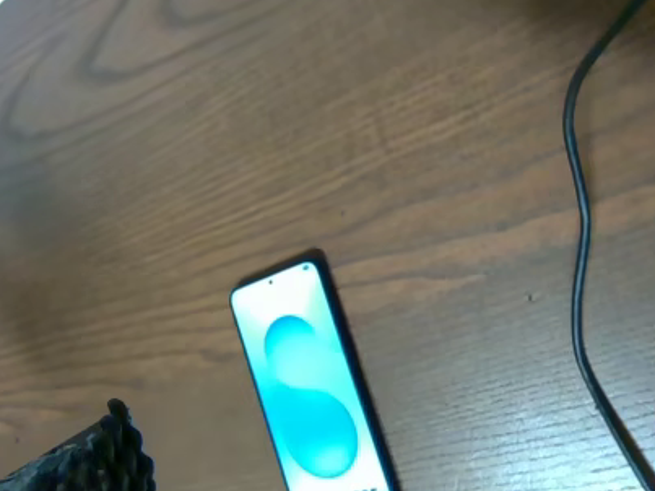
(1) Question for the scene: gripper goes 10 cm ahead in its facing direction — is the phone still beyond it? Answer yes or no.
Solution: Yes
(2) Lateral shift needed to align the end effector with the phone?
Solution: 4.3 cm left
